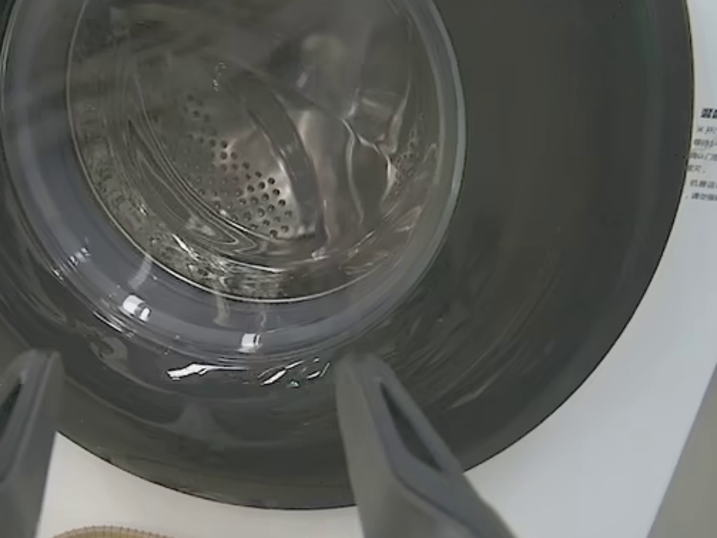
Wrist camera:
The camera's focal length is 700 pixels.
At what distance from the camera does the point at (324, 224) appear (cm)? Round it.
Approximately 46 cm

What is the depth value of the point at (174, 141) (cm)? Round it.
Approximately 45 cm

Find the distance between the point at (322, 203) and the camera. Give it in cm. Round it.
Approximately 46 cm

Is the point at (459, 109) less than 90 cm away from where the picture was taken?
Yes

